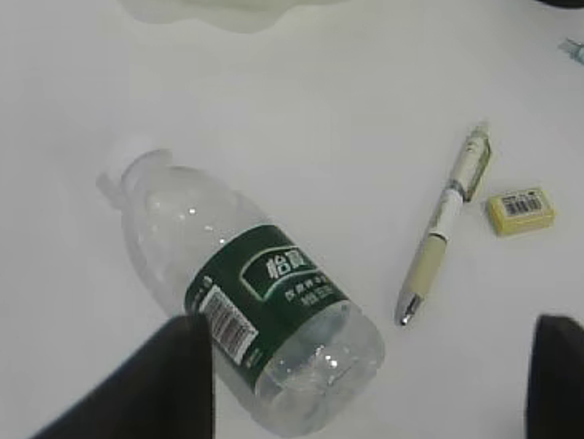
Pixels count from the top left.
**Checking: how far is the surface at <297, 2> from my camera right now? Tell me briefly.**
I'd estimate 52.5 centimeters.

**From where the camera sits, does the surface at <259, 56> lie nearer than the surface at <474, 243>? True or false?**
False.

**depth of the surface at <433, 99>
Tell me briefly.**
It's roughly 48.8 centimeters from the lens.

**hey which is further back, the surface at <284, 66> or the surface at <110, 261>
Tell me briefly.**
The surface at <284, 66> is further away.

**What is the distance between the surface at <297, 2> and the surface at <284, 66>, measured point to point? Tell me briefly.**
approx 5.3 centimeters

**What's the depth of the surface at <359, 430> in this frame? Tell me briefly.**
The camera is 36.9 centimeters from the surface at <359, 430>.

